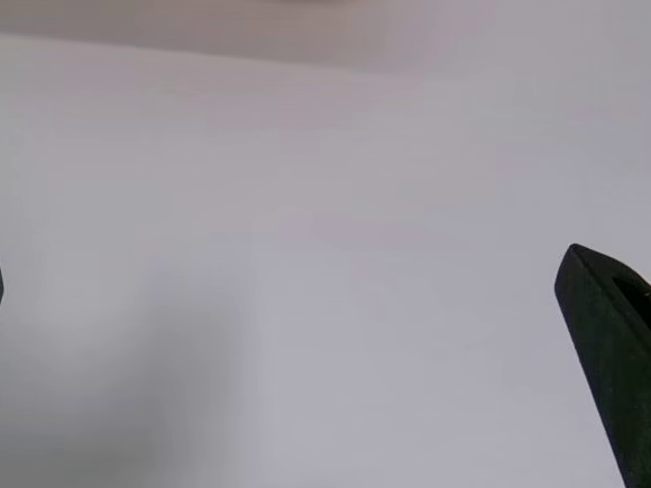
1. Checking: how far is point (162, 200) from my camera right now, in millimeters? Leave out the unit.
289
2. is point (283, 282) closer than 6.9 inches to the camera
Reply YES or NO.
NO
